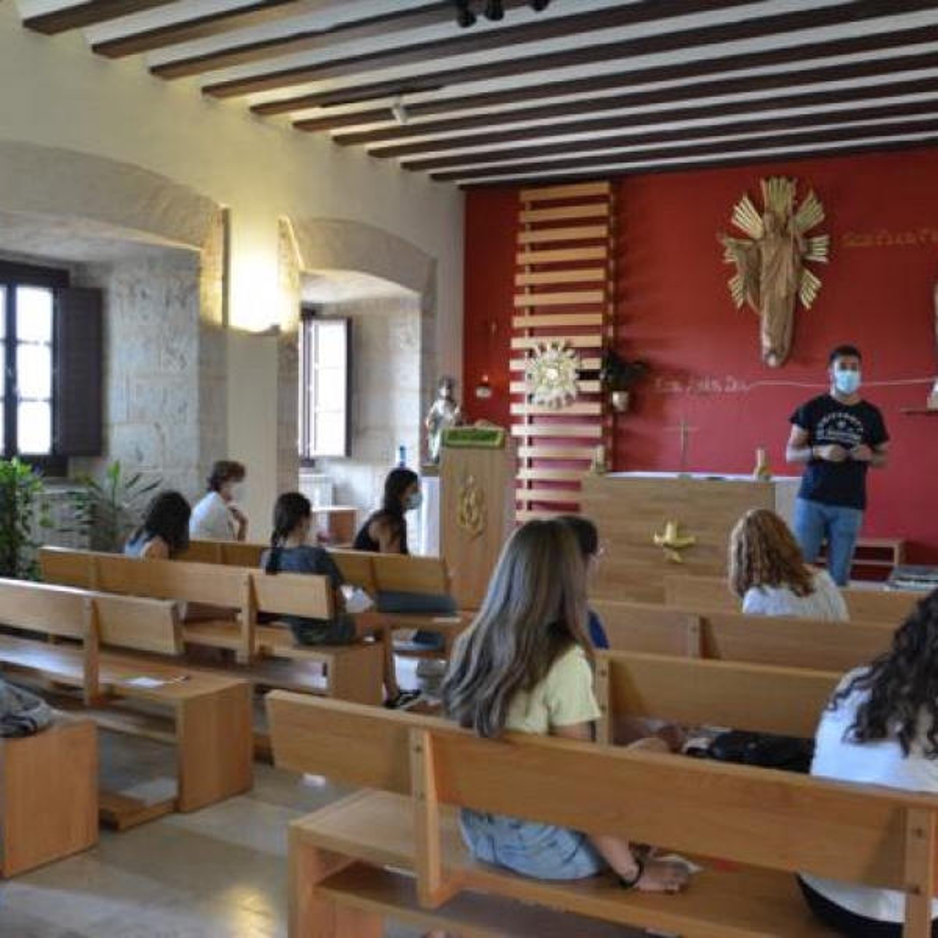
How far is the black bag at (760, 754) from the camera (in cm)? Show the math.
Edges: (709, 743), (812, 757)
Physical size ≈ 27.6 cm
Size in pixels = √((812 − 709)² + (757 − 743)²) = 104 px
Focal length ≈ 1080 px
Depth = focal length × physical size ÷ size in pixels = 1080 × 27.6 ÷ 104 = 286.6 cm
